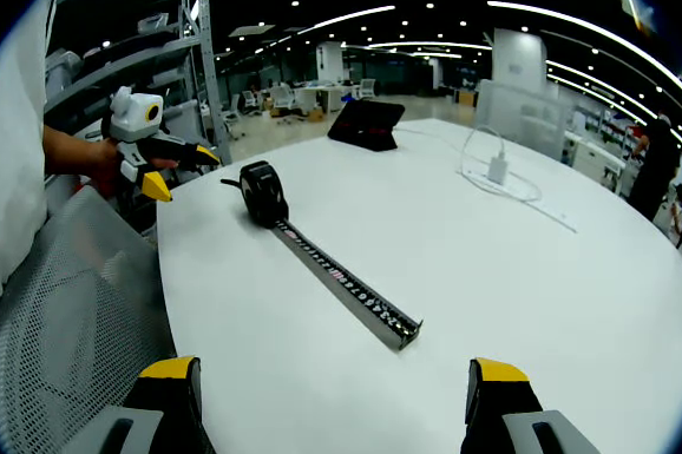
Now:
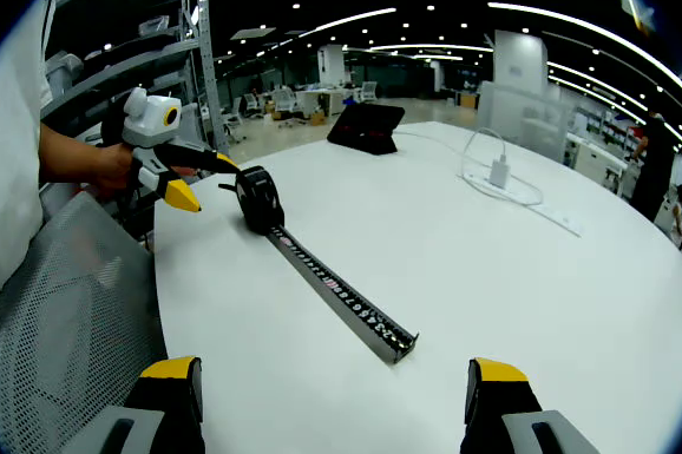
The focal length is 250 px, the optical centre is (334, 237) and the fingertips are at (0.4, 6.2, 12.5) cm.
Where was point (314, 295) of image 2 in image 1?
[320, 286]
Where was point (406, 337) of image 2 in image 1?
[410, 324]
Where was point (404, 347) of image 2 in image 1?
[409, 333]
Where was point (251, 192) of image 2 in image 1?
[257, 187]
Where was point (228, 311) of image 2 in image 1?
[234, 303]
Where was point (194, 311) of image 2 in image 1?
[197, 305]
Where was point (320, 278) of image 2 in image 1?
[325, 269]
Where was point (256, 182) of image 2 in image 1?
[261, 176]
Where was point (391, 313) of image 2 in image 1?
[395, 302]
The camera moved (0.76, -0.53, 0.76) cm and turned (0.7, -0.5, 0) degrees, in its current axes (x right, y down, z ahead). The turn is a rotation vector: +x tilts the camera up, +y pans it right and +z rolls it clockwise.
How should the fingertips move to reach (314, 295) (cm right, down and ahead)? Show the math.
Match in image 1: (320, 286)
Lens distortion: small
Corrected for the turn = (320, 286) rotated by (-0.7, 0.5, 0) degrees = (322, 289)
Parallax in x = 322 - 314 = 8 px, too small to triangulate
Depth ≈ 24.7 cm
Right of the camera ≈ -2.1 cm
Down from the camera ≈ 5.9 cm
Offset = (right, down, depth) - fingertips = (-2.1, 5.9, 24.7) - (0.4, 6.2, 12.5) = (-2.5, -0.3, 12.2) cm
Would closing now pinch that exact spot? no
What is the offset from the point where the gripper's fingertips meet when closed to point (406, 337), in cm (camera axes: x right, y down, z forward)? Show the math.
Match in image 1: (410, 324)
Lens distortion: small
Corrected for the turn = (410, 324) rotated by (-0.7, 0.5, 0) degrees = (413, 328)
Parallax in y = 328 - 337 = -9 px, too small to triangulate
Depth ≈ 18.6 cm
Right of the camera ≈ 5.8 cm
Down from the camera ≈ 8.1 cm
Offset = (right, down, depth) - fingertips = (5.8, 8.1, 18.6) - (0.4, 6.2, 12.5) = (5.4, 1.9, 6.1) cm
Would closing now pinch that exact spot? no
